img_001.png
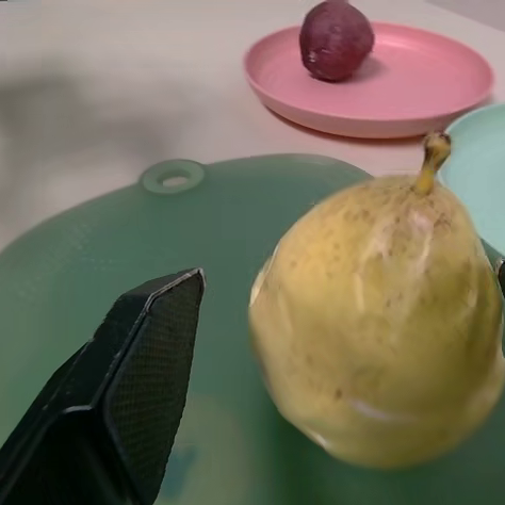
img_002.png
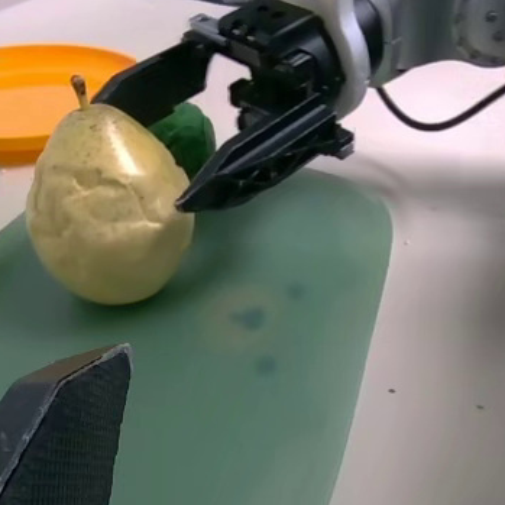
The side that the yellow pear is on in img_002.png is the left.
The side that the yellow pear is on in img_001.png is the right.
